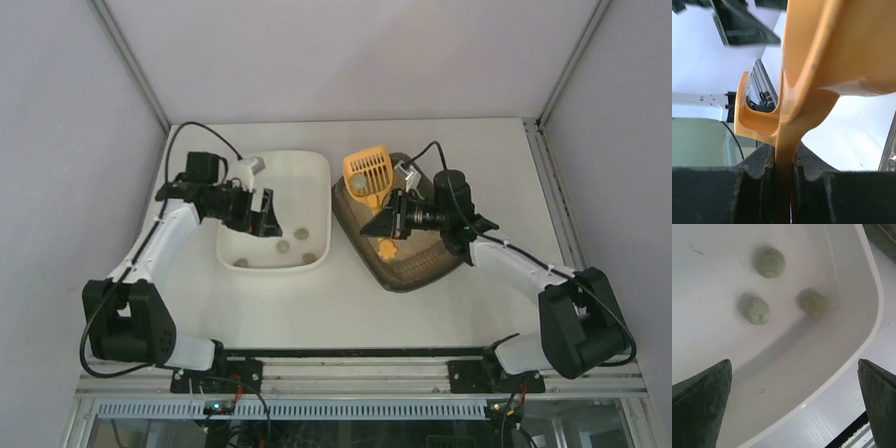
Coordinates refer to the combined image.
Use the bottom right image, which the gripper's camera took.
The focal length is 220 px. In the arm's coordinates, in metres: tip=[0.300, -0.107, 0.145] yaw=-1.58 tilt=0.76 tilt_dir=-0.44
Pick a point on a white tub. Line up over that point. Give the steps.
White tub: at (702, 271)
Spot straight below the gripper: (756, 333)
Gap right in the picture: about -0.057 m
Gap up in the picture: about 0.073 m
Picture right, in the arm's axes = (cos(yaw), sin(yaw)) = (cos(-1.58), sin(-1.58)) = (-0.009, -1.000)
Picture up, in the arm's axes = (-sin(yaw), cos(yaw)) = (1.000, -0.009)
Move = gap right * picture right + gap up * picture up = -0.057 * (-0.009, -1.000) + 0.073 * (1.000, -0.009) = (0.074, 0.056) m
Goal = tip + move = (0.300, -0.107) + (0.074, 0.056) = (0.374, -0.051) m
Distance to move = sqrt(0.074^2 + 0.056^2) = 0.093 m
Lined up before moving (within 0.02 m)? 0.093 >= 0.02, so no
